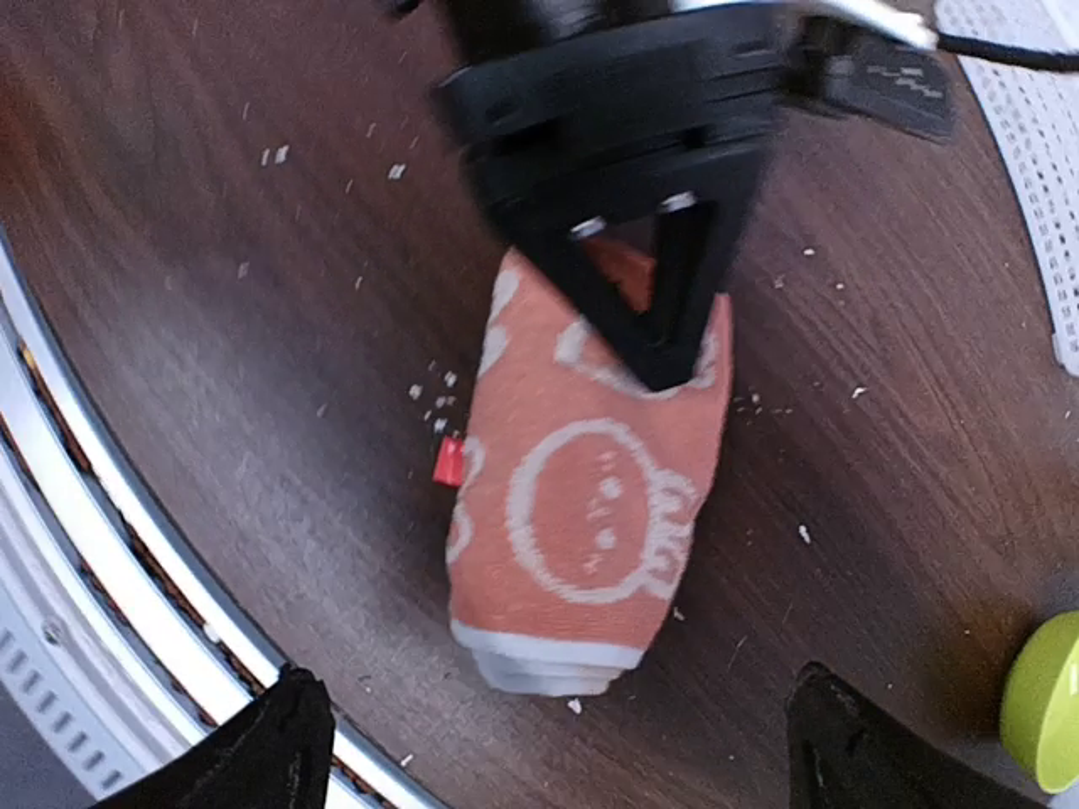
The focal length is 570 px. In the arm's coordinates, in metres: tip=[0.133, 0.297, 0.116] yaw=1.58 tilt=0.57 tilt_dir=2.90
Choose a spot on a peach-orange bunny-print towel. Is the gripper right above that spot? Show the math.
Peach-orange bunny-print towel: pixel (590, 467)
Spot straight below the gripper: (529, 642)
Offset right in the image ≈ 0.018 m
Offset up in the image ≈ 0.045 m
Image right, in the arm's axes = (cos(yaw), sin(yaw)) = (cos(1.58), sin(1.58)) = (-0.009, 1.000)
Image up, in the arm's axes = (-sin(yaw), cos(yaw)) = (-1.000, -0.009)
Move = offset right · image right + offset up · image up = 0.018 · (-0.009, 1.000) + 0.045 · (-1.000, -0.009) = (-0.045, 0.018) m
Goal = tip + move = (0.133, 0.297) + (-0.045, 0.018) = (0.088, 0.315) m
Length of the move = √((-0.045)² + 0.018²) = 0.048 m
Lined up (within 0.02 m)? 0.048 ≥ 0.02, so no
